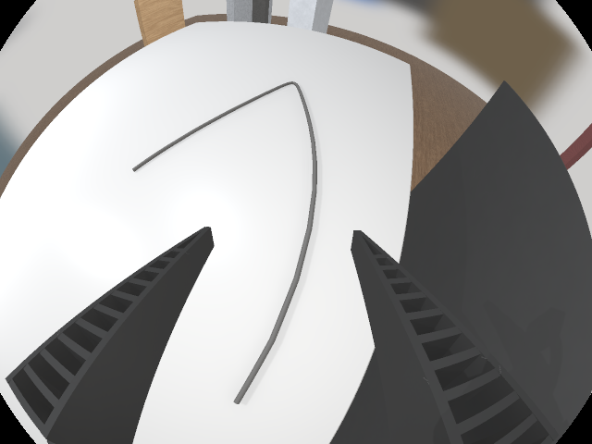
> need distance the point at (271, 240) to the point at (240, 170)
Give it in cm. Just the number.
8.9
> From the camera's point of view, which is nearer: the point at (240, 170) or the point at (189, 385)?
point at (189, 385)
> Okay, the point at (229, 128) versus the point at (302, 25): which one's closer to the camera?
point at (229, 128)
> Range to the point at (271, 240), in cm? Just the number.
19.7
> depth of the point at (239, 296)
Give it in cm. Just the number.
17.2
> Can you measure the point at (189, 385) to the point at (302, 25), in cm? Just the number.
211.3
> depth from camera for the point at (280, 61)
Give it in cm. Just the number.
35.9
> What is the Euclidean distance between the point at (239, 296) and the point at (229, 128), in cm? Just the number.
21.0
